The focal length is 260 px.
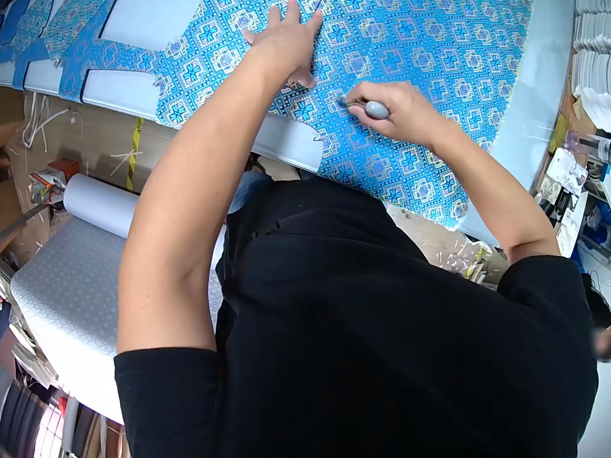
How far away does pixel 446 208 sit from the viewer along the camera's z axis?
47.1 cm

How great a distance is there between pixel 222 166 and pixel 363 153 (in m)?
0.285

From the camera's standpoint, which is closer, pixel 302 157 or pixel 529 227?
pixel 529 227

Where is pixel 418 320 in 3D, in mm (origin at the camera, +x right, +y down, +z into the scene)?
(90, 75, 187)

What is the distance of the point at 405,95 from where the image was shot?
27.4cm

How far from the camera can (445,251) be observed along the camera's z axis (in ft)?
5.269

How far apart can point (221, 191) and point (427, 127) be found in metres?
0.267

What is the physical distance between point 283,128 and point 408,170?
234mm

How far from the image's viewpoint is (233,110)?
0.206m

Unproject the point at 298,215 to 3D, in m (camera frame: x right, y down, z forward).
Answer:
(-0.011, -0.019, 0.379)

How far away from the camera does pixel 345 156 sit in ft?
1.390

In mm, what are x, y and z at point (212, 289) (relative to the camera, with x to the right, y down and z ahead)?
(-112, 73, 295)

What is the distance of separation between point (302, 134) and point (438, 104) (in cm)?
25.8

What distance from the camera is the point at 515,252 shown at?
293 millimetres

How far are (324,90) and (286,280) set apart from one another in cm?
30.2

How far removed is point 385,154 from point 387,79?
0.133 meters

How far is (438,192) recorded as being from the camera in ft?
1.498

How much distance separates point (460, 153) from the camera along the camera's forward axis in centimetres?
29.4

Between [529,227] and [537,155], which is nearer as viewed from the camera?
[529,227]

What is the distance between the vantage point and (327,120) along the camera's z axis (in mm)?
402
